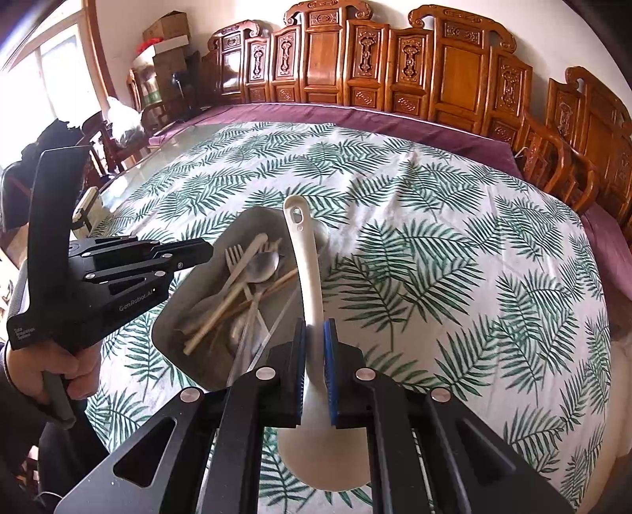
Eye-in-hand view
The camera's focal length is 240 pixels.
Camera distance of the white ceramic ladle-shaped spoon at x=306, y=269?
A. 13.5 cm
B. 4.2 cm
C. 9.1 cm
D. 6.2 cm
A
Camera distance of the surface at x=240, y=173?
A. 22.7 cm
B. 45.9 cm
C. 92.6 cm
B
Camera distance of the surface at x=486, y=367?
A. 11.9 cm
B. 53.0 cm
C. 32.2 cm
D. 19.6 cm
D
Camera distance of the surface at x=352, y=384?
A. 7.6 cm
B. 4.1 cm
A
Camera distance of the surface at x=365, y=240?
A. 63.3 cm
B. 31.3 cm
B
